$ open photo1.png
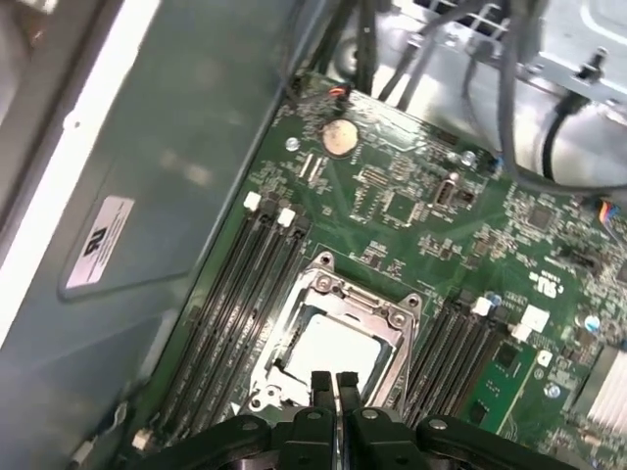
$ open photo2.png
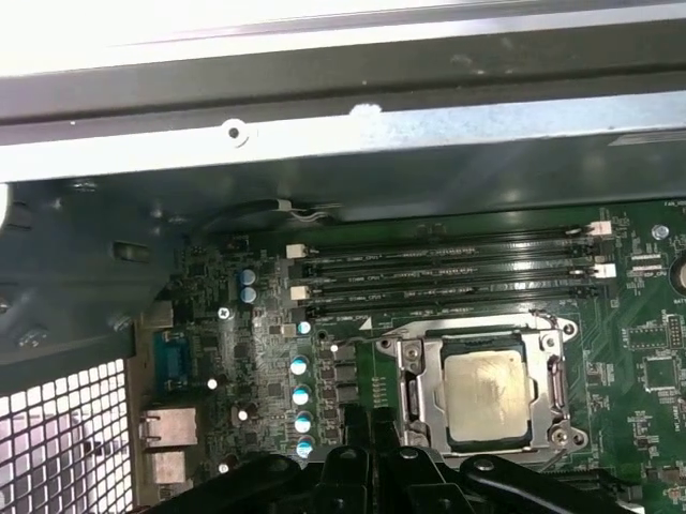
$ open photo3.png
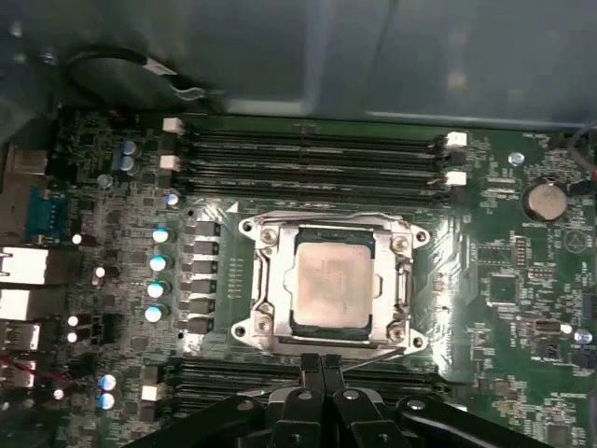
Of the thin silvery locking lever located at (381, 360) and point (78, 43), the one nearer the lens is point (78, 43).
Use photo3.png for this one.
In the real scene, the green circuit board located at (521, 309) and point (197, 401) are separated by 17.8 centimeters, point to point.
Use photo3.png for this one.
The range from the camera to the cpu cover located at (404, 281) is 19.2 centimeters.
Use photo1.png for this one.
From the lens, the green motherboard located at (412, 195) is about 22.3 centimeters away.
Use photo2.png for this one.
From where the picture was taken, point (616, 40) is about 7.0 centimeters away.
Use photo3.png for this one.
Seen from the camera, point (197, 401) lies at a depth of 18.9 centimeters.
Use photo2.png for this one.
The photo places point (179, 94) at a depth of 7.3 centimeters.
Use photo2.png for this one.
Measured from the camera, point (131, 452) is 18.3 centimeters away.
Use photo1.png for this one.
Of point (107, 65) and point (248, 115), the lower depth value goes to point (107, 65).
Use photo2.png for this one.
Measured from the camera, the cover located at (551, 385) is 20.9 centimeters away.
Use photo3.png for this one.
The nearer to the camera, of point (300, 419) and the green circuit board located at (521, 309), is point (300, 419).
